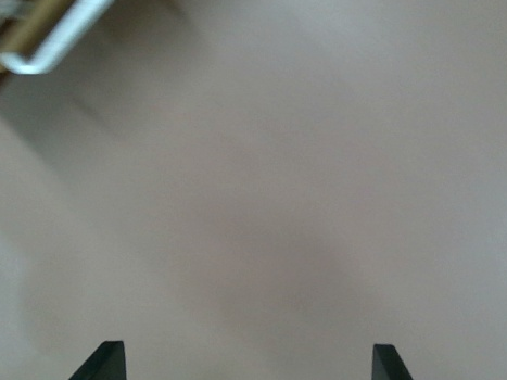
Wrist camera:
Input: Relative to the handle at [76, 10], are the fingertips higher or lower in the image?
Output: lower
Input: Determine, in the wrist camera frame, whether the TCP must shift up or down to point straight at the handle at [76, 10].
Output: up
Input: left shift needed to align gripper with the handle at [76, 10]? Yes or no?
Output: yes
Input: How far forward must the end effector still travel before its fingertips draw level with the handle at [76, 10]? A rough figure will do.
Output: 230 millimetres
